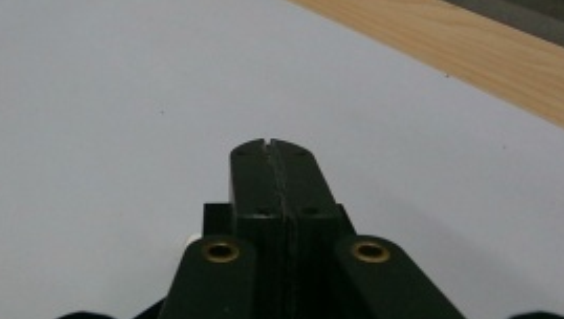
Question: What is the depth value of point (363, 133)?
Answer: Around 23.1 centimetres

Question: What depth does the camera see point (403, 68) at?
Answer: Around 26.2 centimetres

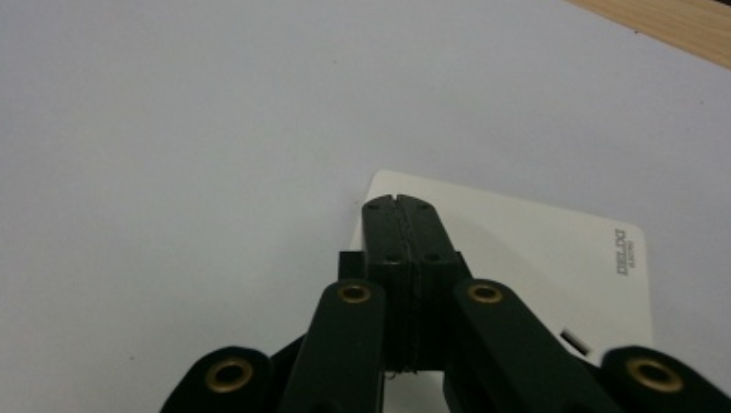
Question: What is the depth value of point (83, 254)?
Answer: Around 14.6 centimetres

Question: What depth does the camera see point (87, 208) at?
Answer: Around 15.6 centimetres

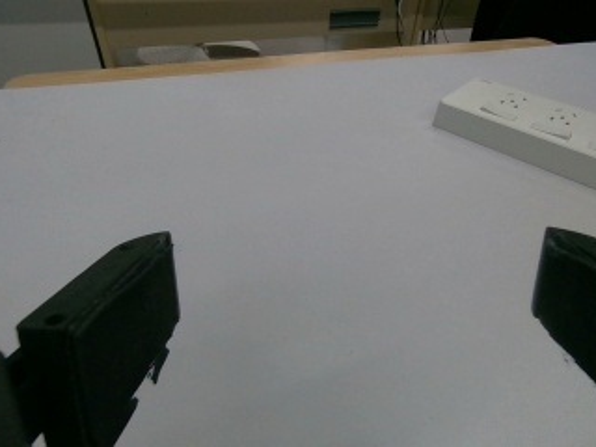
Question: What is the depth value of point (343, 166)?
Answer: Around 31.0 centimetres

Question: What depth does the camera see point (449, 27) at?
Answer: Around 158.5 centimetres

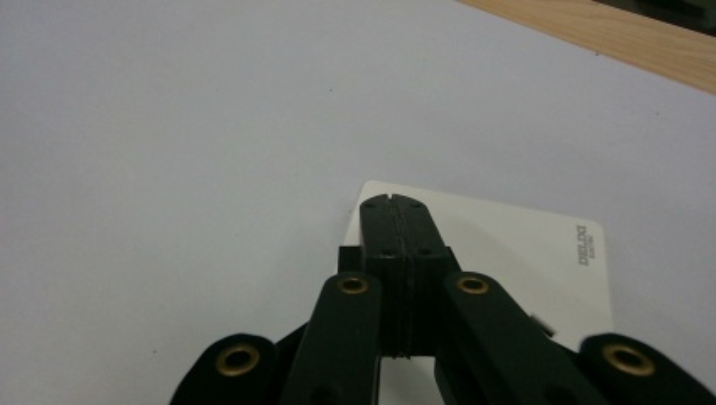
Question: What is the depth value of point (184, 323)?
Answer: Around 13.7 centimetres

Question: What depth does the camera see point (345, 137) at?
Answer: Around 18.7 centimetres

